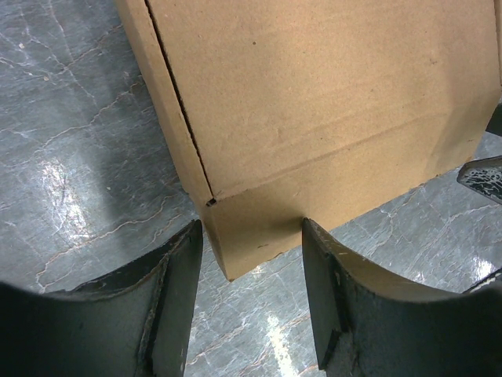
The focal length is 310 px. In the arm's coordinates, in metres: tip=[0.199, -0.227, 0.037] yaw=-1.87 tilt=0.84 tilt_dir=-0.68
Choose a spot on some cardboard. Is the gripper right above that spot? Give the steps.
Cardboard: pixel (300, 109)
Going straight down, the gripper lands at: (250, 229)
Gap right in the picture ≈ 0.012 m
Gap up in the picture ≈ 0.054 m
Picture right, in the arm's axes = (cos(yaw), sin(yaw)) = (cos(-1.87), sin(-1.87)) = (-0.295, -0.956)
Picture up, in the arm's axes = (-sin(yaw), cos(yaw)) = (0.956, -0.295)
Move = gap right × picture right + gap up × picture up = 0.012 × (-0.295, -0.956) + 0.054 × (0.956, -0.295) = (0.048, -0.027) m
New position = tip + move = (0.199, -0.227) + (0.048, -0.027) = (0.247, -0.254) m
Length of the move = √(0.048² + (-0.027)²) = 0.055 m
Lined up (within 0.02 m)? 0.055 ≥ 0.02, so no
